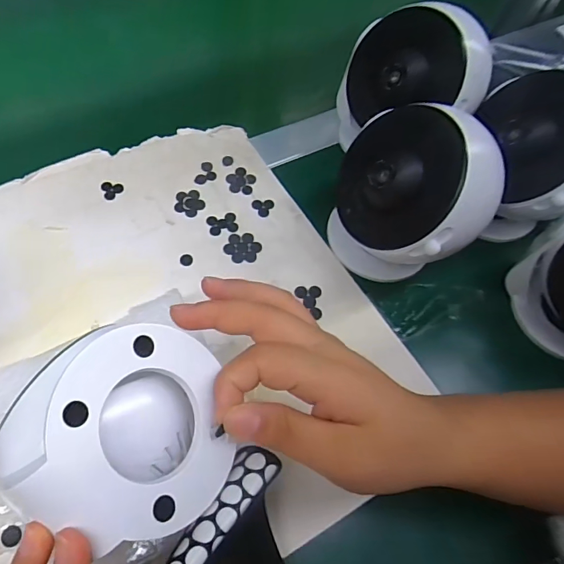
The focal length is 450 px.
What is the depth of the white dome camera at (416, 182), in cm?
32.7
